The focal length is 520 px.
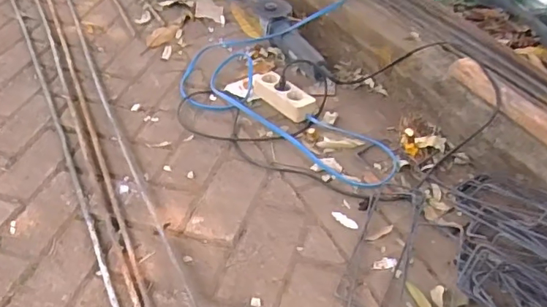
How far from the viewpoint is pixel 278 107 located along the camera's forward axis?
107.6 cm

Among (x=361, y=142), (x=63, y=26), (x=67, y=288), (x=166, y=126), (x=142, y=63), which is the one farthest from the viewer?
(x=63, y=26)

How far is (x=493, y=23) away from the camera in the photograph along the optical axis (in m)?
1.127

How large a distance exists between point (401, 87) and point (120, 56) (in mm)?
686

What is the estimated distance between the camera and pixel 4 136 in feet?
3.611

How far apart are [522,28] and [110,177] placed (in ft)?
2.906

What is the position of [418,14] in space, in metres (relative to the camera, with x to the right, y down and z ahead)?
(0.306, -0.294, 1.104)

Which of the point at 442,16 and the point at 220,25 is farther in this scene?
the point at 220,25

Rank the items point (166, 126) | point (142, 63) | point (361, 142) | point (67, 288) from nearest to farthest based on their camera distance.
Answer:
point (67, 288)
point (361, 142)
point (166, 126)
point (142, 63)

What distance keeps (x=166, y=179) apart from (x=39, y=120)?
35.8 centimetres

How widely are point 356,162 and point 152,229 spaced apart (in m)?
0.386

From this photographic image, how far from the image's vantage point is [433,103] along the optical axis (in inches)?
39.35

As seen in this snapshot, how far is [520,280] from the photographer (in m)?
0.753

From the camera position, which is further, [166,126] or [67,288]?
[166,126]

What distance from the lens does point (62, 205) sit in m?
0.952

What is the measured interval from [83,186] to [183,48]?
0.472 m

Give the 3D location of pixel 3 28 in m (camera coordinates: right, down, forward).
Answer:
(-0.727, -0.336, 1.407)

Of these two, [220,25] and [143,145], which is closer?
[143,145]

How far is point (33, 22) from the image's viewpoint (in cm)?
142.2

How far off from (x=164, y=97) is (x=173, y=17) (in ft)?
1.094

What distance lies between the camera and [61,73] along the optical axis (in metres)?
1.245

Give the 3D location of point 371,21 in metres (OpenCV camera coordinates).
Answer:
(0.208, -0.281, 1.112)

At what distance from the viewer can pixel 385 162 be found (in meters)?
0.951
